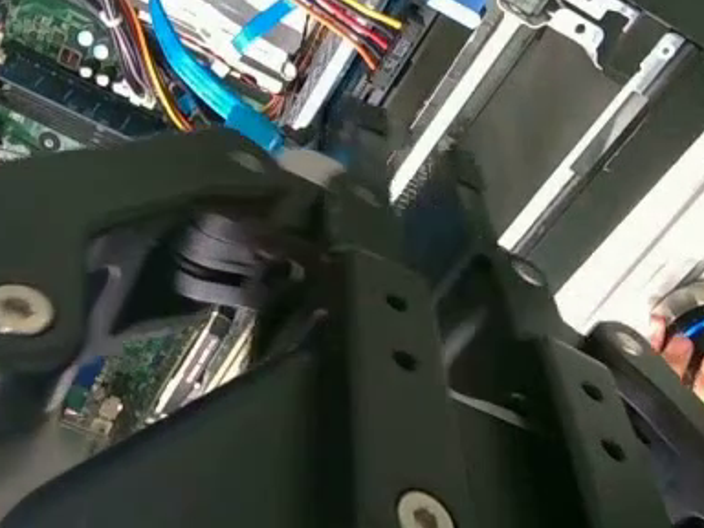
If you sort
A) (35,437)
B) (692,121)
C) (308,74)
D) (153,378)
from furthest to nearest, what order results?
(153,378) > (308,74) > (692,121) > (35,437)

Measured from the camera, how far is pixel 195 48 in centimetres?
32.3

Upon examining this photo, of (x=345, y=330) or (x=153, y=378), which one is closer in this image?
(x=345, y=330)

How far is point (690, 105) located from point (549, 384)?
15.3 centimetres

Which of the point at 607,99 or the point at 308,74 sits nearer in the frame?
the point at 607,99

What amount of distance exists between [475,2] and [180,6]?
20.1 cm

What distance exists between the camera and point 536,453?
0.09m

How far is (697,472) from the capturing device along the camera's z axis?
0.10 m

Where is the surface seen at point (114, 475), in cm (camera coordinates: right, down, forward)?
(-2.0, 1.8, 6.3)

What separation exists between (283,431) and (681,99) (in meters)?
0.18

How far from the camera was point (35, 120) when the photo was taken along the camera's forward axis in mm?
387

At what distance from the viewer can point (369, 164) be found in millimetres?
130

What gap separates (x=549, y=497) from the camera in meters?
0.08

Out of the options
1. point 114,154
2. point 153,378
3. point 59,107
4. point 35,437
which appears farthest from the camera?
point 153,378

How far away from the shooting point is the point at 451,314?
12.7 cm

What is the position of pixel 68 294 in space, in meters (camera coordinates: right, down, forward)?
(-0.028, 0.003, 0.071)

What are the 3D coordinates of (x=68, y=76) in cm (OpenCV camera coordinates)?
(-14.7, -9.7, 36.9)

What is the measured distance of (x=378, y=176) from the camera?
0.419 feet

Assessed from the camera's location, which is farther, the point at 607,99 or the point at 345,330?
the point at 607,99

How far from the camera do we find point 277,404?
0.08 m

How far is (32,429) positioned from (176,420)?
0.51 inches

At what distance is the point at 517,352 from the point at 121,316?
0.05 m

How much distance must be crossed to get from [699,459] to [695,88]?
0.14 m
